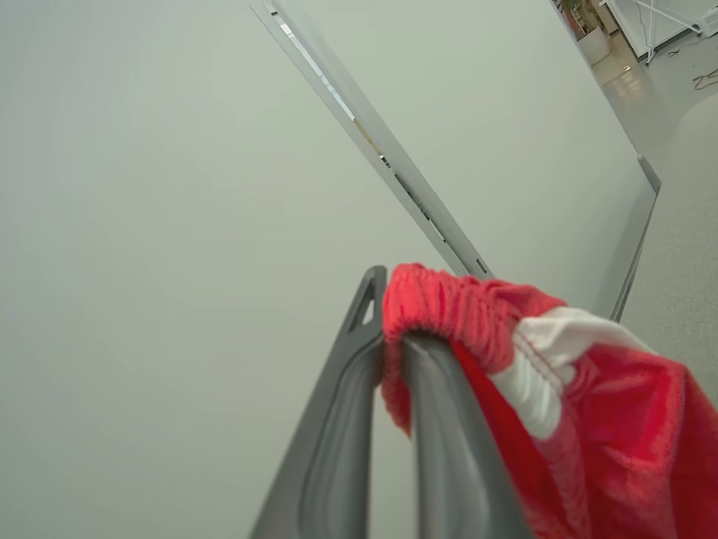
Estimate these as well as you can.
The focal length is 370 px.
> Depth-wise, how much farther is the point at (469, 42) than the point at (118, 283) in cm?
42.2
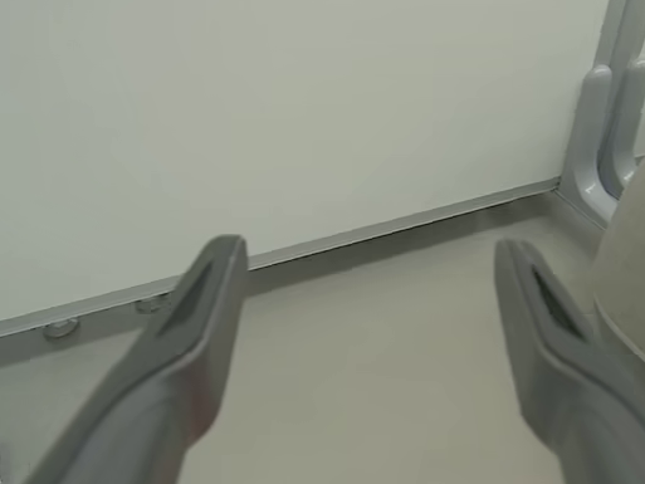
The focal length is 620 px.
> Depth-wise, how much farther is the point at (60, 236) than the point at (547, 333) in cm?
51.4
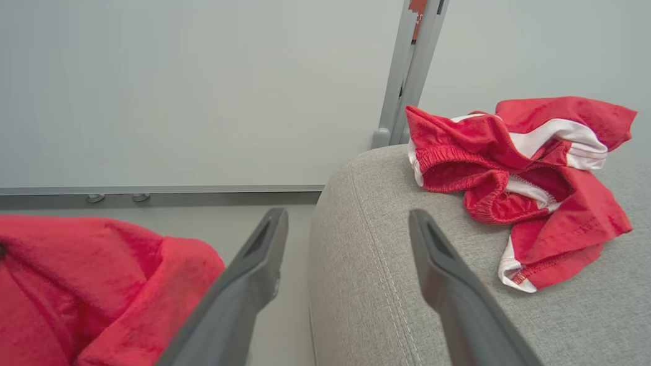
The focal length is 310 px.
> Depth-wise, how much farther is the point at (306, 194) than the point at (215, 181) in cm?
12.2
